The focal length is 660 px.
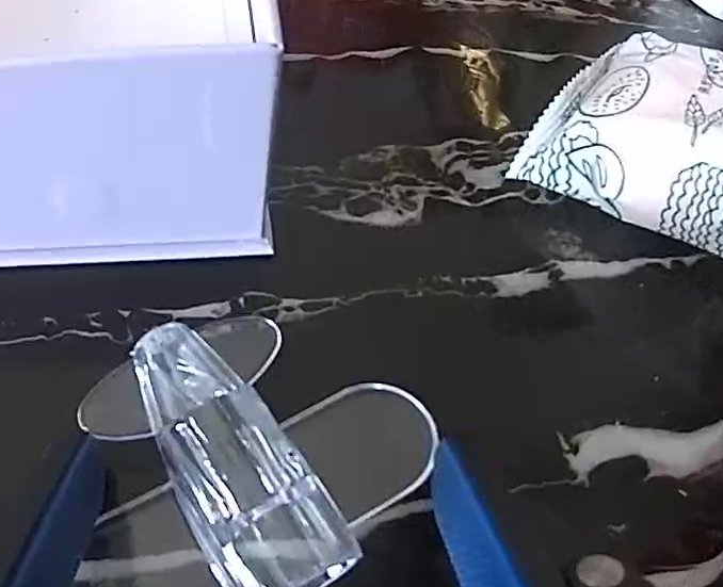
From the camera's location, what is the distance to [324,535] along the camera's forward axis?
11.6 cm

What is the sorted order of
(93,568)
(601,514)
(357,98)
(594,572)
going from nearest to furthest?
1. (594,572)
2. (93,568)
3. (601,514)
4. (357,98)

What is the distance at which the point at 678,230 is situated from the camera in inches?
7.02

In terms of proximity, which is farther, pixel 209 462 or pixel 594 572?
pixel 209 462

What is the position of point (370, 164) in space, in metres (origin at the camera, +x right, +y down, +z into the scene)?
(0.003, -0.037, 0.186)

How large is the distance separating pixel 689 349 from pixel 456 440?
0.092 meters

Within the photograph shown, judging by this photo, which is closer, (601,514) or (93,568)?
(93,568)

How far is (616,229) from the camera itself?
0.622 ft

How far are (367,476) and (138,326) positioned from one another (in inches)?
2.41

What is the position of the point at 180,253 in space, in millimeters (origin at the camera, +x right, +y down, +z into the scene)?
(-43, -10, 153)

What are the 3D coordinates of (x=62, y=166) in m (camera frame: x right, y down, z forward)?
(-0.061, -0.026, 0.123)

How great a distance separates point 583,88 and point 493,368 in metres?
0.095

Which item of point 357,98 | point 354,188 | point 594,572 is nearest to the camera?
point 594,572

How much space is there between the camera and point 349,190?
0.586 feet

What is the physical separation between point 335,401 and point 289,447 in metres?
0.021

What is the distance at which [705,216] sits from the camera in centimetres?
16.9

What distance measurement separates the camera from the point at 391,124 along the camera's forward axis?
0.650 feet

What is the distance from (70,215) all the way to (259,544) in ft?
0.270

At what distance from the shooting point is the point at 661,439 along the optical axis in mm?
150

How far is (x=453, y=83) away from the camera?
8.51 inches

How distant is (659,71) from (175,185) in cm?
14.6

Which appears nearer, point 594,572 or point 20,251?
point 594,572

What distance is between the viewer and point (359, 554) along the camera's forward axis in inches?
4.76
